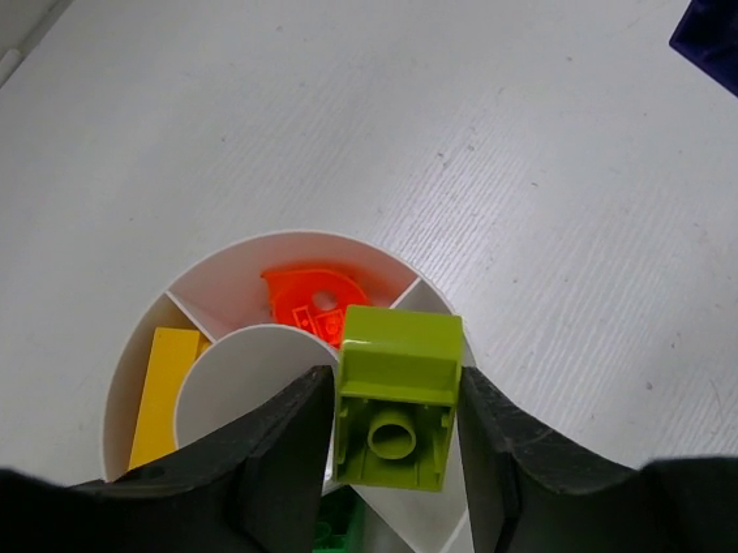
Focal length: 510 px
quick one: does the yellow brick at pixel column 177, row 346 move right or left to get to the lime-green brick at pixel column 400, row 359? right
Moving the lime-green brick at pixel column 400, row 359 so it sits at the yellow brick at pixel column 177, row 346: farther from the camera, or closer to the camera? farther
